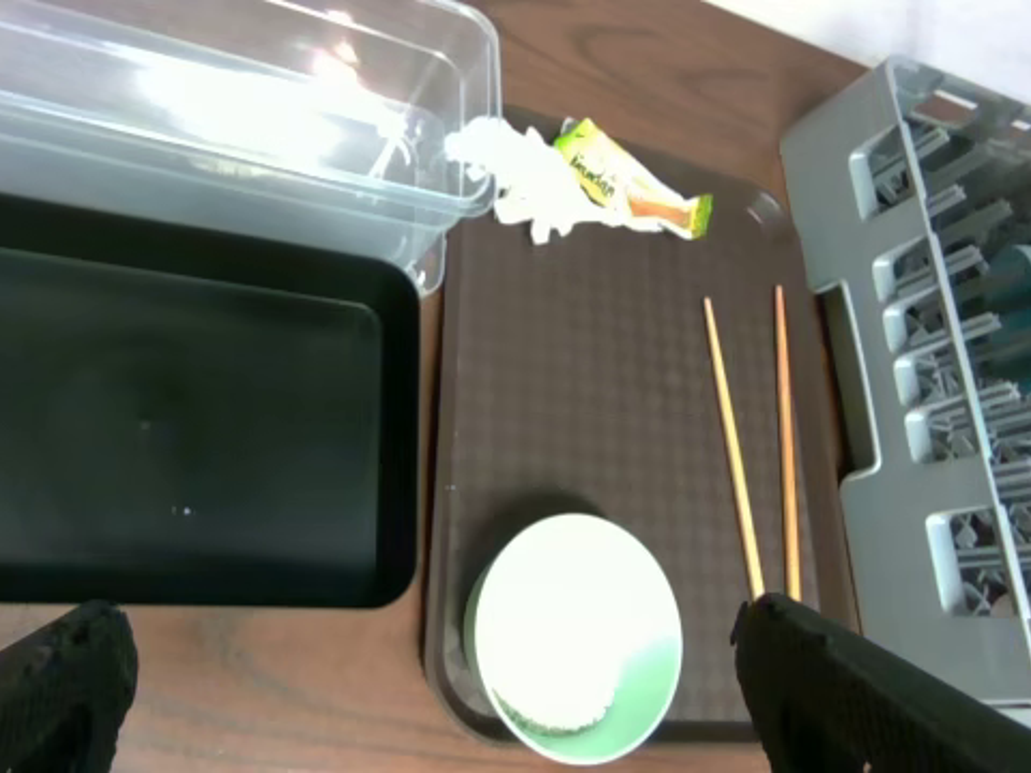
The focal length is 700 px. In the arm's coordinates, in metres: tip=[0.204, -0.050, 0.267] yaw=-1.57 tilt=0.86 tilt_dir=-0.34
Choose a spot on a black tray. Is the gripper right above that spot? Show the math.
Black tray: pixel (93, 417)
Spot straight below the gripper: (220, 632)
Gap right in the picture ~ -0.073 m
Gap up in the picture ~ 0.101 m
Picture right, in the arm's axes = (cos(yaw), sin(yaw)) = (cos(-1.57), sin(-1.57)) = (0.001, -1.000)
Picture up, in the arm's axes = (-sin(yaw), cos(yaw)) = (1.000, 0.001)
Move = gap right * picture right + gap up * picture up = -0.073 * (0.001, -1.000) + 0.101 * (1.000, 0.001) = (0.101, 0.073) m
Target = tip + move = (0.204, -0.050) + (0.101, 0.073) = (0.305, 0.023) m
Distance to move = sqrt(0.101**2 + 0.073**2) = 0.125 m
Lined up (within 0.02 m)? 0.125 >= 0.02, so no
